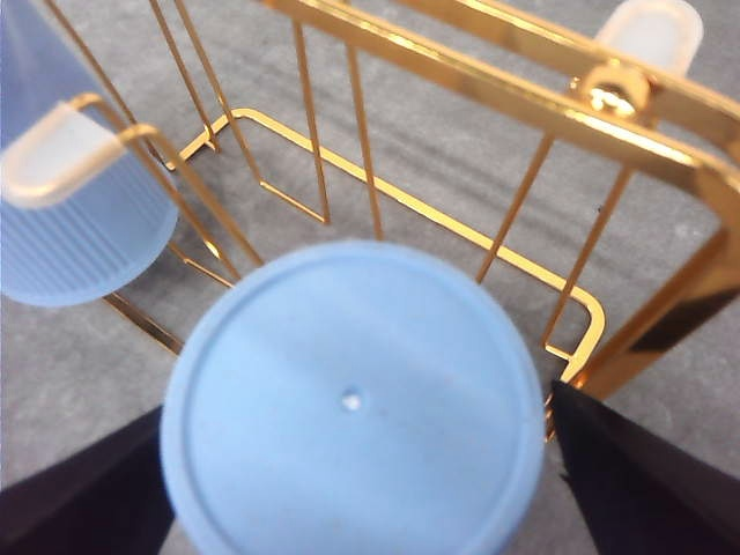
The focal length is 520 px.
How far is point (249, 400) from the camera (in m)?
0.08
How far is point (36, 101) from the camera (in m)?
0.15
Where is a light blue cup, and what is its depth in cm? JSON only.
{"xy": [353, 404], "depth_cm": 8.4}
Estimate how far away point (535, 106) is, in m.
0.08
